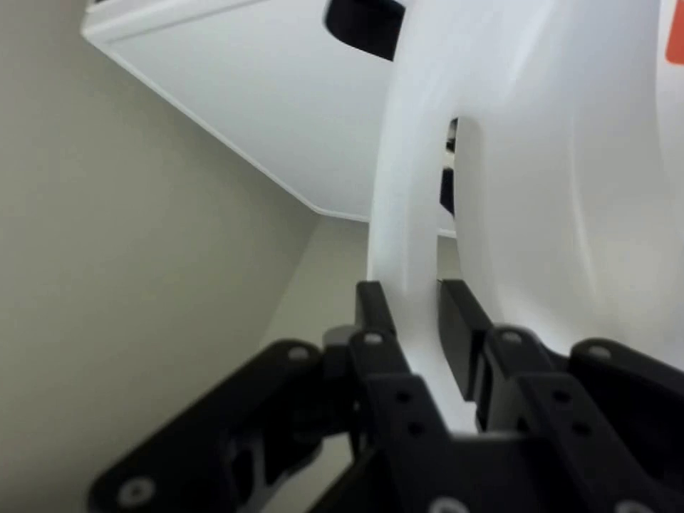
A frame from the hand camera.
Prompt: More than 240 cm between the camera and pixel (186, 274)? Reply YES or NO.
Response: NO

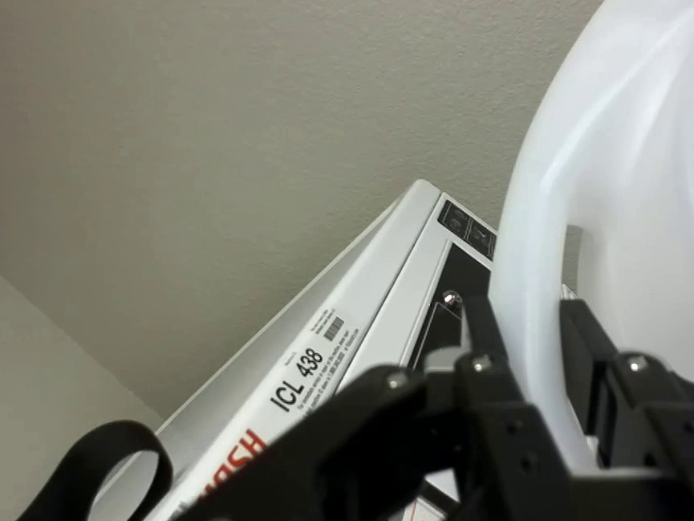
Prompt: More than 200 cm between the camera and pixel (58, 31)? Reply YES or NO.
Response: NO

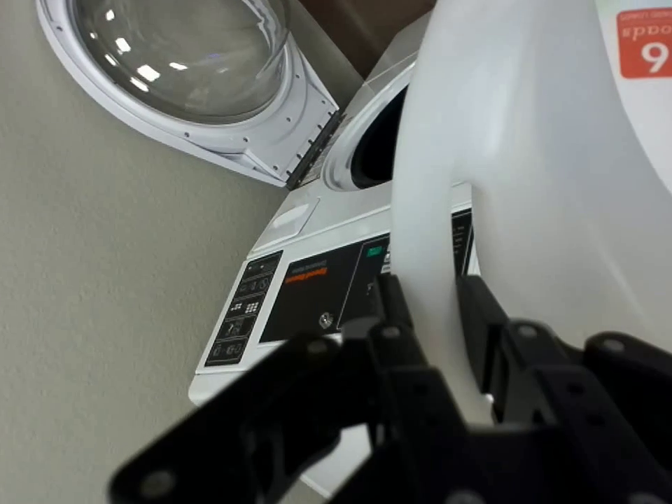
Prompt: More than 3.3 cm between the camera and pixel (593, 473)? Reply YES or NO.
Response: YES

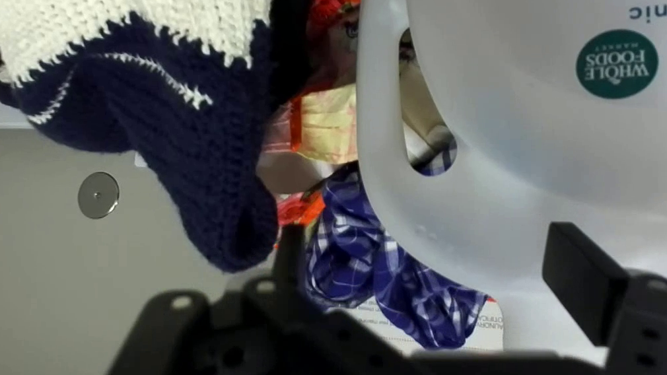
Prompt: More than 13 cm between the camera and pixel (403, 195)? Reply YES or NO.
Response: YES

